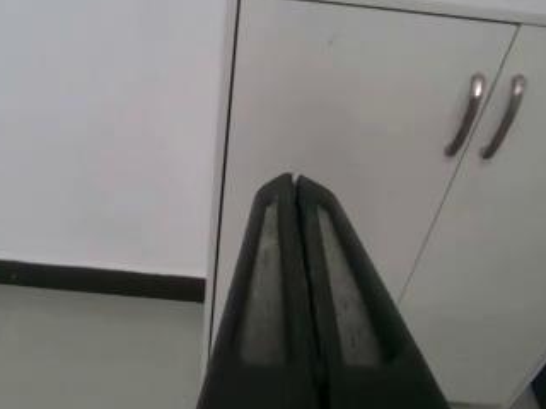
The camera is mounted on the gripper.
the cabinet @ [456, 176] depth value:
0.688 metres
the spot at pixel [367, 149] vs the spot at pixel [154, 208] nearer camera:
The spot at pixel [367, 149]
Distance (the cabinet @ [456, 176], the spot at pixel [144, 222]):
0.686 metres
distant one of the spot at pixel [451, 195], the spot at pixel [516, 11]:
The spot at pixel [451, 195]
